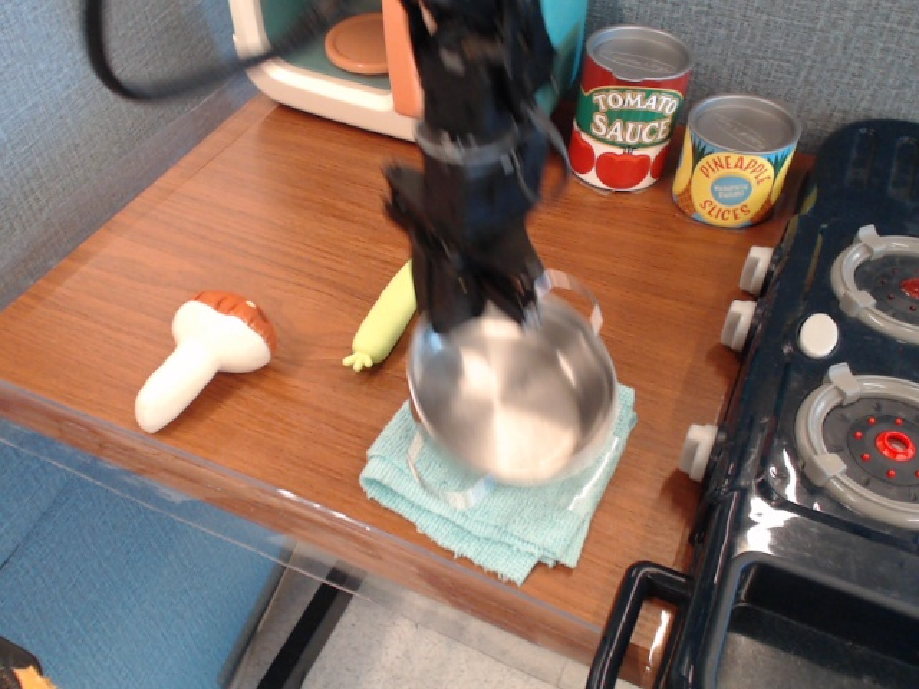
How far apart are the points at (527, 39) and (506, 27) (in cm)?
2.2
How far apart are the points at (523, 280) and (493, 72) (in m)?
0.082
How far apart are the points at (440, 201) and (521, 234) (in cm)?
3.7
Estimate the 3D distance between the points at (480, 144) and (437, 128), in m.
0.019
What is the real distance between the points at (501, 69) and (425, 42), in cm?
3.0
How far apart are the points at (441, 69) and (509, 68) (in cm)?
2.7
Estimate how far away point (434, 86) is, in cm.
32.6
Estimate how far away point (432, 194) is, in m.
0.365
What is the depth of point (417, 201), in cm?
38.2
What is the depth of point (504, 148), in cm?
33.7
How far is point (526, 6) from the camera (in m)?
0.296
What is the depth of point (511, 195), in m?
0.368
